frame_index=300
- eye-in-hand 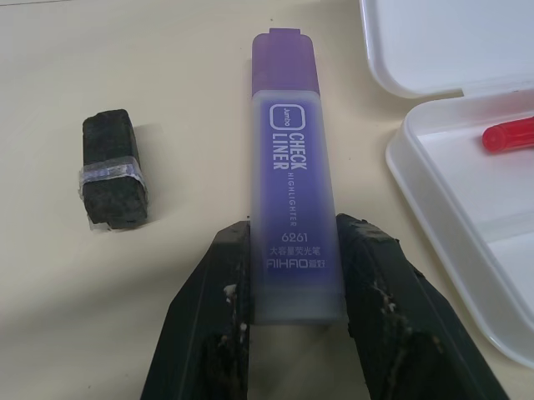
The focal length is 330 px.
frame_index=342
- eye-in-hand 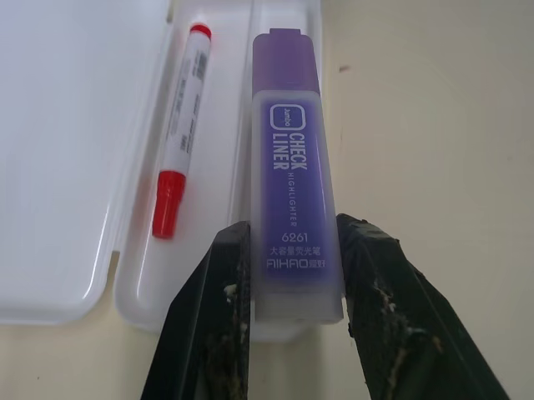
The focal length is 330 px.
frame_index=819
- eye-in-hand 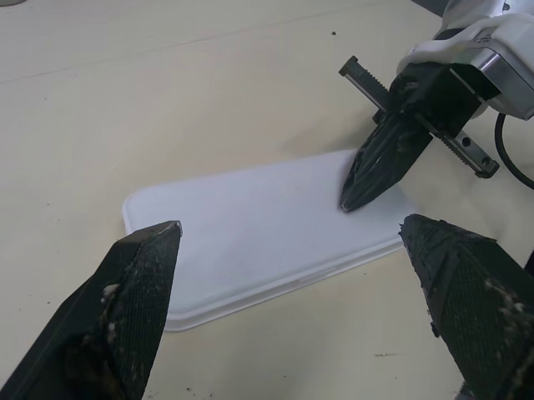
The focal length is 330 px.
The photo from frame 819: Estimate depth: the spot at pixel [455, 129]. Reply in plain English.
Around 20.1 cm.

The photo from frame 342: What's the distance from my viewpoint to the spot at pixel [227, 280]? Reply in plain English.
Approximately 6.9 cm.

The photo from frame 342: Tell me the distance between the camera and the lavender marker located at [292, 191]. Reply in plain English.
About 9.2 cm from the camera.

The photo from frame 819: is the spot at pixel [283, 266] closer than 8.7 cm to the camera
no

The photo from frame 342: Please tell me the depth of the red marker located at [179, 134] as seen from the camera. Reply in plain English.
It's about 17.4 cm away.

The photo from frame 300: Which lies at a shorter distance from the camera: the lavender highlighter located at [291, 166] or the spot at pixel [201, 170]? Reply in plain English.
That would be the lavender highlighter located at [291, 166].

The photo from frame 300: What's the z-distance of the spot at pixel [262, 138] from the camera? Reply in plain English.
The camera is 10.7 cm from the spot at pixel [262, 138].

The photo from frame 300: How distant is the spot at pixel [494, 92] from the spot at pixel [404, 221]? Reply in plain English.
About 6.4 cm apart.

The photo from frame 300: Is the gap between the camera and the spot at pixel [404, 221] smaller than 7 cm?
no

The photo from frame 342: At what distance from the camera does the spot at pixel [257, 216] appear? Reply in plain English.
The spot at pixel [257, 216] sits about 9.1 cm away.

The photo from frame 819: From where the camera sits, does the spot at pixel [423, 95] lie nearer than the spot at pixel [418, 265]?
no

